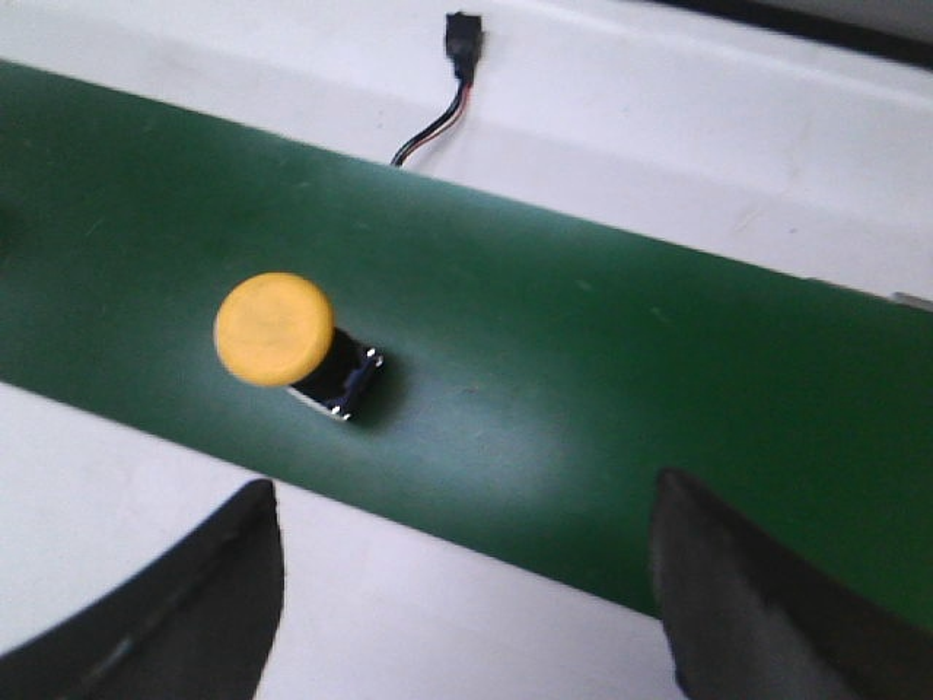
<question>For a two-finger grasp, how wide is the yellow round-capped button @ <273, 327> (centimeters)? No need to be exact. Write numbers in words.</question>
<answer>Four centimetres</answer>
